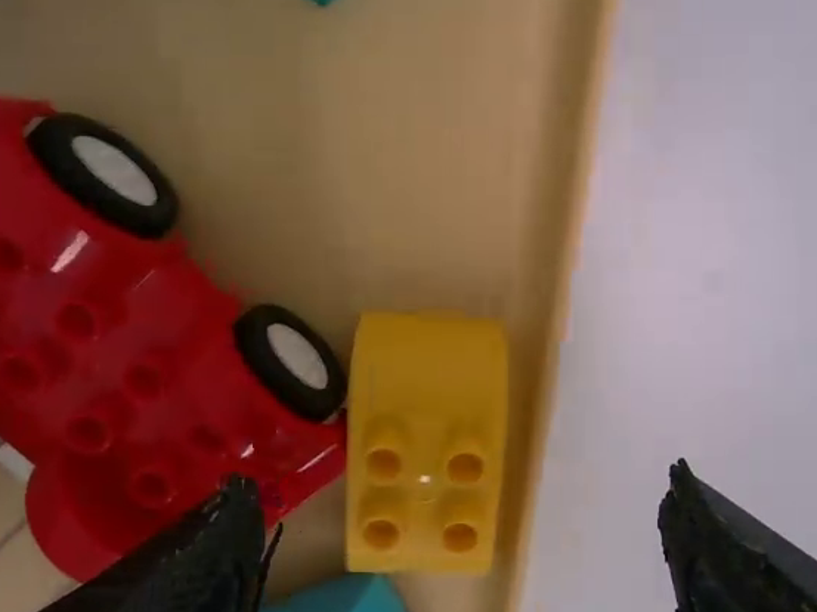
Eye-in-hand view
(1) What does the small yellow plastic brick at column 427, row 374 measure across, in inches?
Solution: Best guess: 1.2 in.
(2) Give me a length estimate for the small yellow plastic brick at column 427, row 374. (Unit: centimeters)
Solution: Around 5.5 cm, longest side.
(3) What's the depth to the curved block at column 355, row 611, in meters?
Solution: Approximately 0.131 m.
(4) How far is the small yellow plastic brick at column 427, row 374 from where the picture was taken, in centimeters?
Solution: Its depth is about 11.5 cm.
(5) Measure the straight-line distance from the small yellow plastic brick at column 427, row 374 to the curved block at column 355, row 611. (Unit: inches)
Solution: My estimate is 2.4 in.
